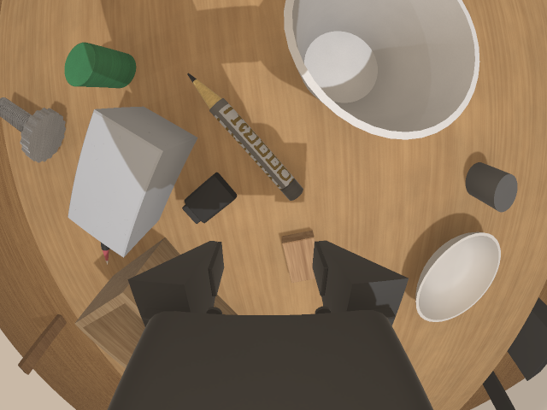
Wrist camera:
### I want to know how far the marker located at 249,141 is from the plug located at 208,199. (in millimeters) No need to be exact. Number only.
54

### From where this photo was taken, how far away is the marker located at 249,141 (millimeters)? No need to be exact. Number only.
168

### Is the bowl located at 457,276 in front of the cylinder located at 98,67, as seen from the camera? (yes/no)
no

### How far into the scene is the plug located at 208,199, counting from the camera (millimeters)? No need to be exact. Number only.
186

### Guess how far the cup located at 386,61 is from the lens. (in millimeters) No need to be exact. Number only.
141

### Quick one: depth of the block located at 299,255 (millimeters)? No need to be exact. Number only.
200

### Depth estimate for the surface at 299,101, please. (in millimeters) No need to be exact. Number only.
170

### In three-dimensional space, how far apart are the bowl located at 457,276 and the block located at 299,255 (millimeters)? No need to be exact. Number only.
188

